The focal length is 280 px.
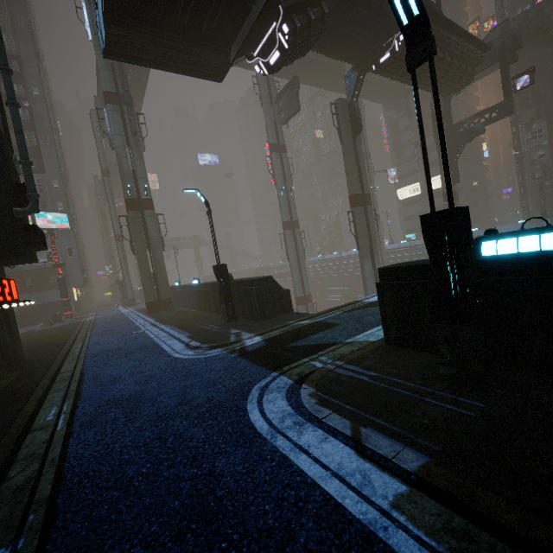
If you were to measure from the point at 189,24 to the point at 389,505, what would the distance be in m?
17.9

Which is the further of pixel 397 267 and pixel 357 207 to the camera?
pixel 357 207

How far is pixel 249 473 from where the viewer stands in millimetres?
3547

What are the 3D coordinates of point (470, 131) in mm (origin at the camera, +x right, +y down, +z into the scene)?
(20806, -15523, 29656)

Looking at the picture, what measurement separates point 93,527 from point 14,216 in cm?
836

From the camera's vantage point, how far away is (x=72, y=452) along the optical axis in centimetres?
476

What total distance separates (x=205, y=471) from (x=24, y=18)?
57.4m

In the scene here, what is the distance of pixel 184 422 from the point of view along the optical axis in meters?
5.11

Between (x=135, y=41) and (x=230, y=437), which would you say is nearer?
(x=230, y=437)

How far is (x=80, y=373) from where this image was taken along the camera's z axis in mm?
9500

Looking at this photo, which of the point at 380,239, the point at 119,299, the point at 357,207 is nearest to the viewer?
the point at 357,207

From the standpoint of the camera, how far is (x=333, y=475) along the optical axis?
3283mm

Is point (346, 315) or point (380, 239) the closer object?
point (346, 315)

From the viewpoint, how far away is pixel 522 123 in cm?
4284

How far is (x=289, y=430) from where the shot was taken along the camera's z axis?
14.1 feet

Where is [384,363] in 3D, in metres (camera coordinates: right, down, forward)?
(2.37, 1.92, 6.10)

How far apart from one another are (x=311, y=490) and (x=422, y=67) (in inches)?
1162

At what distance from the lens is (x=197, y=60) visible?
1421 cm

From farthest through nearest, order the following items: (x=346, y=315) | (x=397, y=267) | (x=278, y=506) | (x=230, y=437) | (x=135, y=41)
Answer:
(x=135, y=41), (x=346, y=315), (x=397, y=267), (x=230, y=437), (x=278, y=506)

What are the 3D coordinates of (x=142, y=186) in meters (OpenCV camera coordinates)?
(-11.75, -7.89, 24.17)

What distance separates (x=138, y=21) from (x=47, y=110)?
36889mm

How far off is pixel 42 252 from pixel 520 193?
2827 inches

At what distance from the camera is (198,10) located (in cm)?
1218
